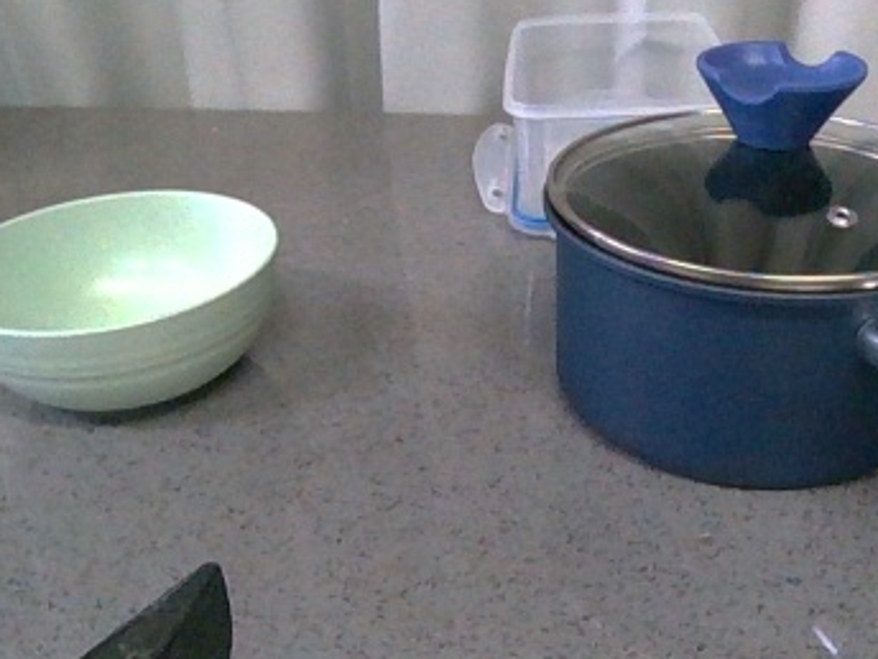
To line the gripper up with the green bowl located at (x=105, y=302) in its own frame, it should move 21.6cm to the left and 14.3cm down.
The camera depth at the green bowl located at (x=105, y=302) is 47.5cm.
